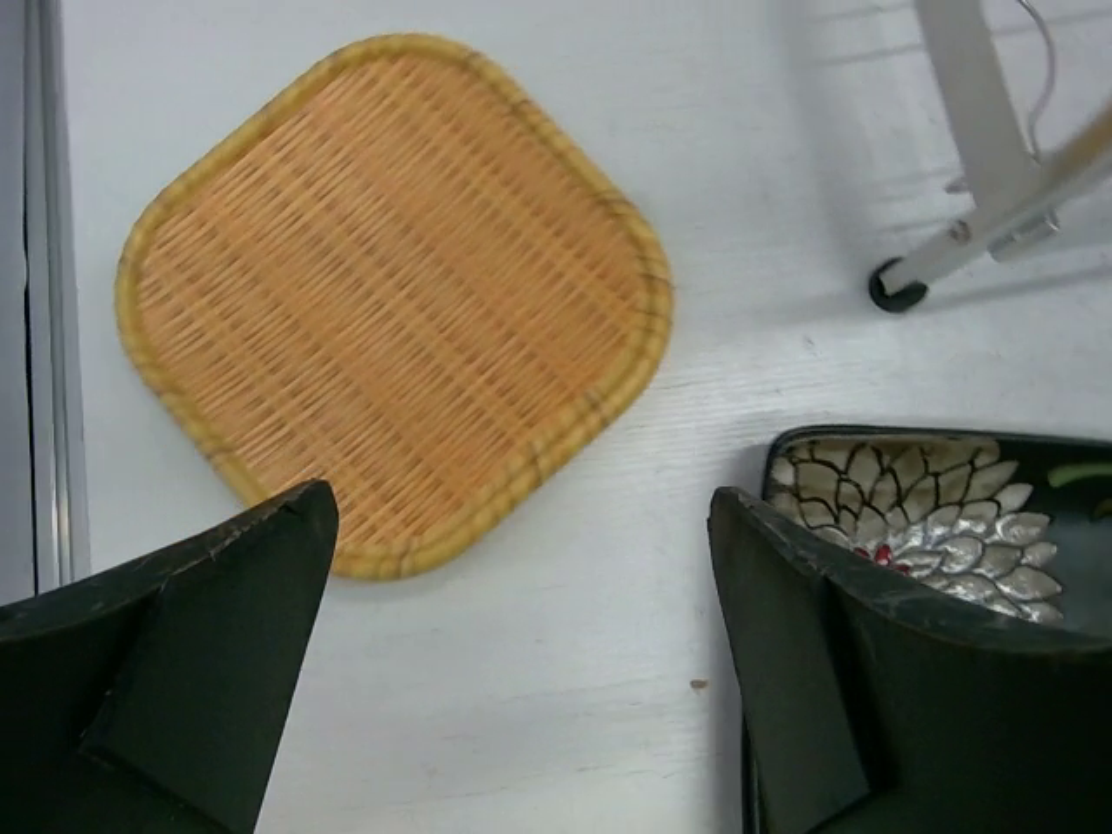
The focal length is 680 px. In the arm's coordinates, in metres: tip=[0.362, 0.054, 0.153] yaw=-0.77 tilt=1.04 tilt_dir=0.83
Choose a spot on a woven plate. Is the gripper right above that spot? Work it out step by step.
Woven plate: at (395, 296)
Where the gripper would land: (550, 516)
Offset right in the picture ≈ -0.067 m
Offset up in the picture ≈ 0.095 m
Picture right, in the arm's axes = (cos(yaw), sin(yaw)) = (cos(-0.77), sin(-0.77)) = (0.718, -0.696)
Picture up, in the arm's axes = (-sin(yaw), cos(yaw)) = (0.696, 0.718)
Move = offset right * picture right + offset up * picture up = -0.067 * (0.718, -0.696) + 0.095 * (0.696, 0.718) = (0.018, 0.115) m
Goal = tip + move = (0.362, 0.054) + (0.018, 0.115) = (0.380, 0.169) m
Distance to move = sqrt(0.018^2 + 0.115^2) = 0.116 m
Lined up (within 0.02 m)? 0.116 >= 0.02, so no
